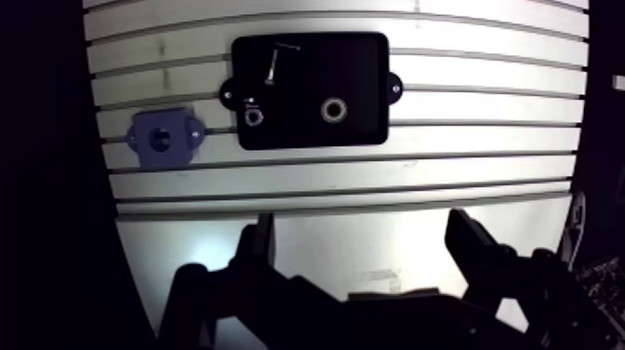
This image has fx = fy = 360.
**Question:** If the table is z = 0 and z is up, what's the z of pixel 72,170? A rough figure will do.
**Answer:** 77 mm

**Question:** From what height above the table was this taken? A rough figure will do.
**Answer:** 473 mm

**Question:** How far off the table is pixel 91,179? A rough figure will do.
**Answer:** 39 mm

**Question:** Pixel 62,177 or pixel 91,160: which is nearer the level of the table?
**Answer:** pixel 91,160

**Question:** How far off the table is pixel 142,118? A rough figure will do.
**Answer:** 23 mm

